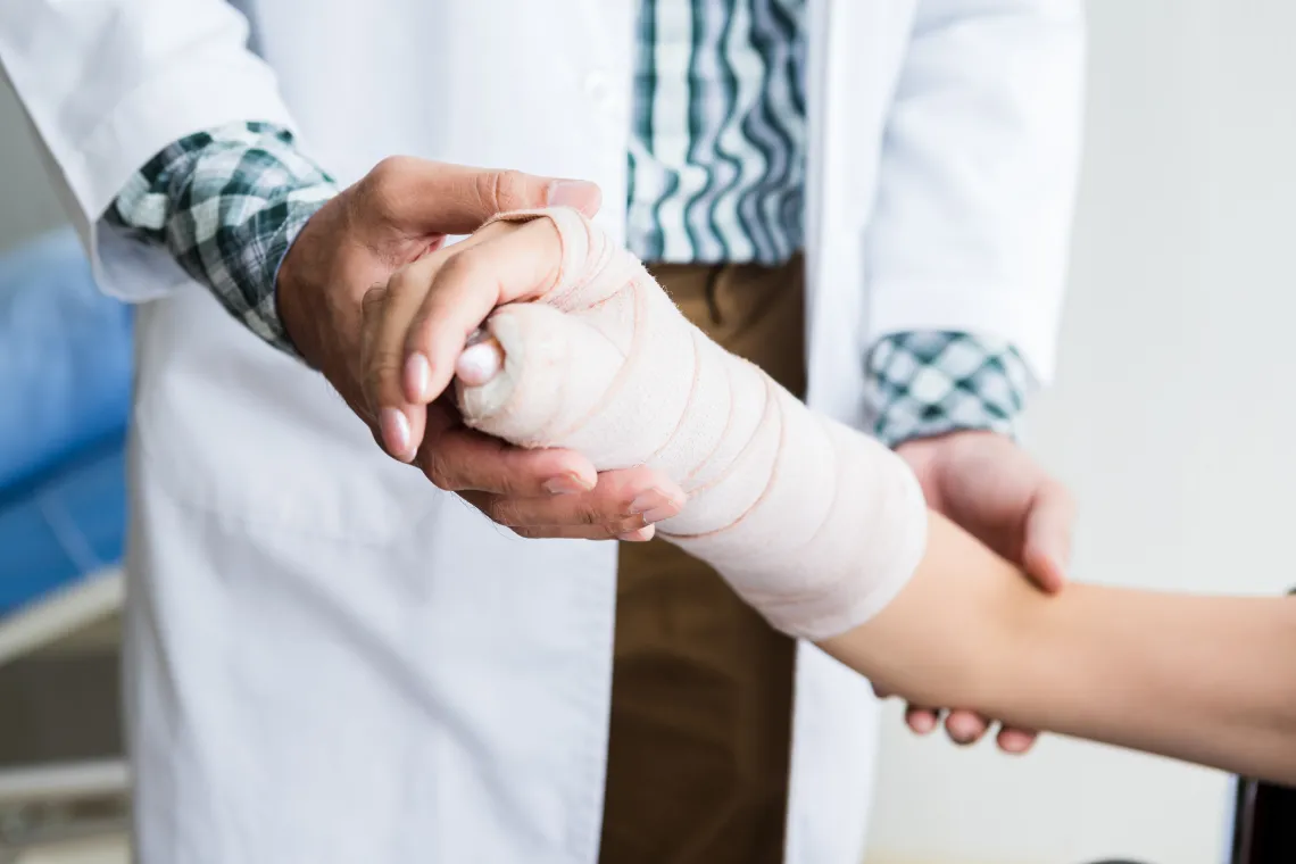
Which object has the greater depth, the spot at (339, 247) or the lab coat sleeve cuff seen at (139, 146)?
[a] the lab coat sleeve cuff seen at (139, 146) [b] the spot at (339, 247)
[a] the lab coat sleeve cuff seen at (139, 146)
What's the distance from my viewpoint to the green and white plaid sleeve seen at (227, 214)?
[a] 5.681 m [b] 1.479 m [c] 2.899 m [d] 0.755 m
[d] 0.755 m
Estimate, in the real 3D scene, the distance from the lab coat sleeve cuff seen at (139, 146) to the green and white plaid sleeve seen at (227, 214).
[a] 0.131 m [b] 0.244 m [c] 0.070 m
[c] 0.070 m
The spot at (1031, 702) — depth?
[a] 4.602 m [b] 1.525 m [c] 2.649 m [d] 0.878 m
[d] 0.878 m
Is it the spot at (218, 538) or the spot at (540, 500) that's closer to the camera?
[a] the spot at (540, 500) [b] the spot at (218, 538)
[a] the spot at (540, 500)
